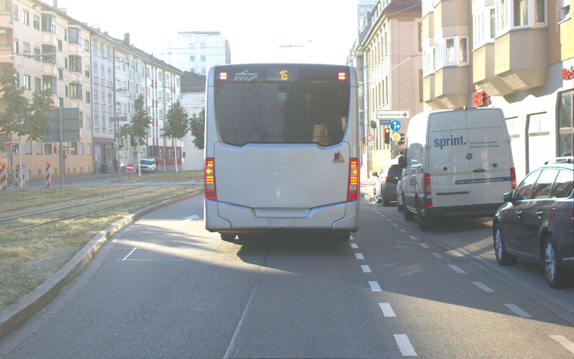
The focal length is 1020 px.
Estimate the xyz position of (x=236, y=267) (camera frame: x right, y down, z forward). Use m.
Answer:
(-0.71, 1.34, 15.03)

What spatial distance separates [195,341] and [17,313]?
1.87m

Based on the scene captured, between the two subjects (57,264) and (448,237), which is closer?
(57,264)

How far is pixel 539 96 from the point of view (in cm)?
3219

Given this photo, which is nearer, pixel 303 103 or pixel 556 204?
pixel 556 204

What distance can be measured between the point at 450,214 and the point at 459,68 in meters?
22.4

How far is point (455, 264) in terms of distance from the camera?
15.5 metres

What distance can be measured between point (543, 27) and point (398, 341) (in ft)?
74.4

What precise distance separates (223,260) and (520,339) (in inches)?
303

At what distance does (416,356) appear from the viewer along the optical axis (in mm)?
8186

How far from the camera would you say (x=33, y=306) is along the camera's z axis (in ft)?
33.0

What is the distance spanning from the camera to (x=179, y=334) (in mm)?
9168

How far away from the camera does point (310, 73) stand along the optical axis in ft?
53.0

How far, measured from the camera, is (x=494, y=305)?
1104cm

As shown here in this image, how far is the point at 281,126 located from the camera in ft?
52.9

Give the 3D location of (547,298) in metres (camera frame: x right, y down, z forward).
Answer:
(2.95, 1.37, 11.50)

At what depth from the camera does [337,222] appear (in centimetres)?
1611

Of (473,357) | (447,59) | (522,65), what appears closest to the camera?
(473,357)

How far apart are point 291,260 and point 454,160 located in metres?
6.20

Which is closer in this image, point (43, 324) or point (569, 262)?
point (43, 324)

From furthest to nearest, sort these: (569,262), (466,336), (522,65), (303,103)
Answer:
(522,65) → (303,103) → (569,262) → (466,336)

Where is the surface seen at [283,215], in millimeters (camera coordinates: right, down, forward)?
(-17, 620, 16130)

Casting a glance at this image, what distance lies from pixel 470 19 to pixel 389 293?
1252 inches
